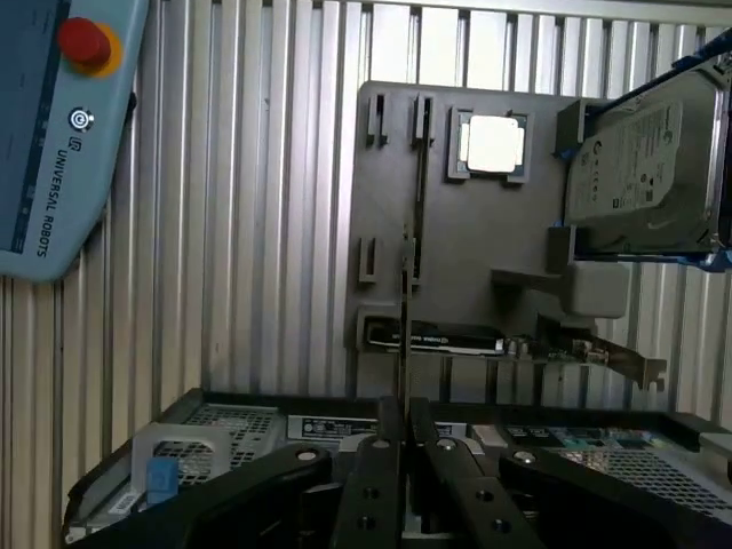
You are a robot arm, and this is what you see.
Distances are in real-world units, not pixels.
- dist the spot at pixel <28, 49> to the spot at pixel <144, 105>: 0.08 m
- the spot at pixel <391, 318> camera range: 0.33 m
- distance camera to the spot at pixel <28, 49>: 0.32 m
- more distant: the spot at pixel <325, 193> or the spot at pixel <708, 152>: the spot at pixel <325, 193>
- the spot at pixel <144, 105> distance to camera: 0.36 m
